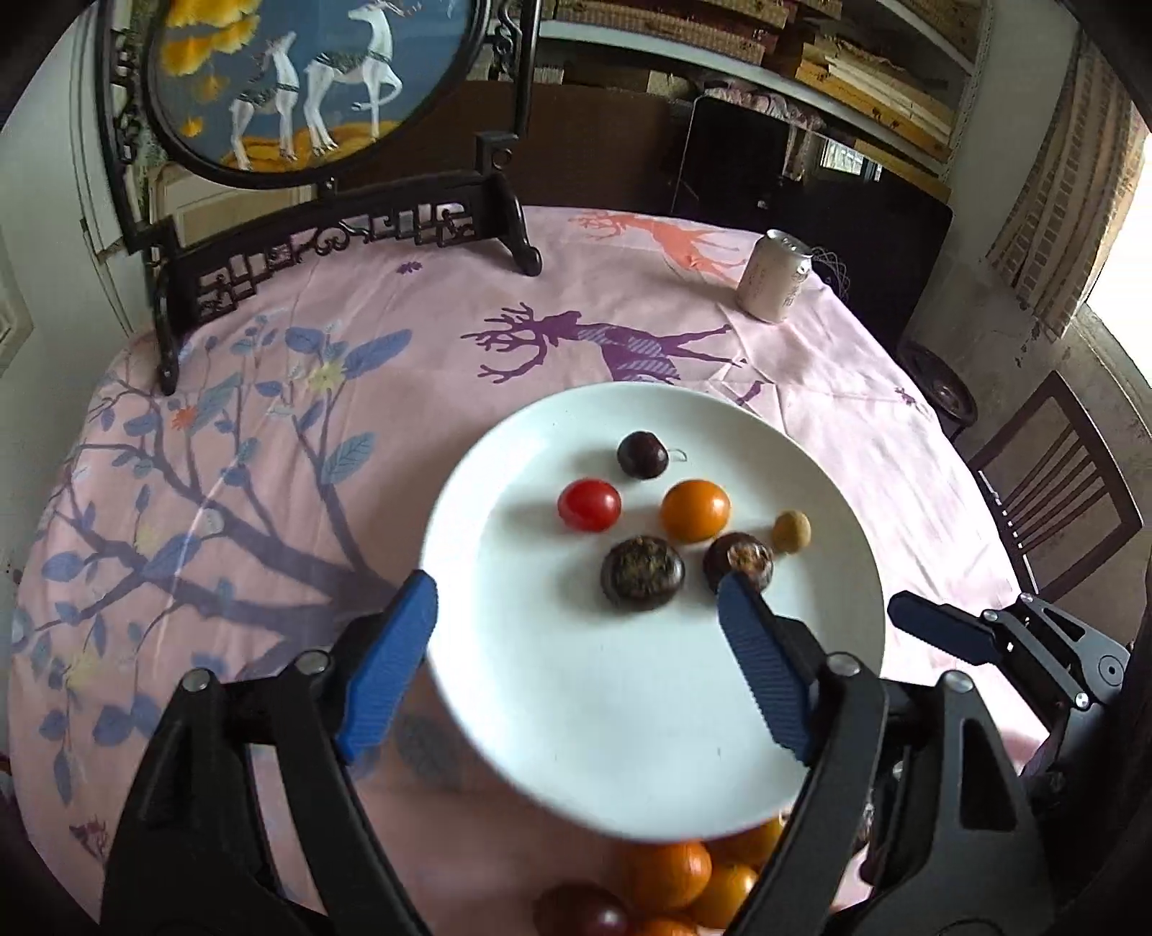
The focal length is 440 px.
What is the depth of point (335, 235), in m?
0.35
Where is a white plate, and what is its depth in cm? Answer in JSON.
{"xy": [626, 723], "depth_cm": 18.1}
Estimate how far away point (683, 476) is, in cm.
27.4
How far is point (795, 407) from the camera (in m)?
0.34
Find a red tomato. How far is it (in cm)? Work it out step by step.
Pixel: (590, 505)
Opposite edges: (557, 505), (621, 505)
Span in the image = 621 - 557 = 64 px
Real span ~ 3.3 cm
Distance from the camera = focal length * real span / span in the image = 440 * 3.3 / 64 = 22.7 cm
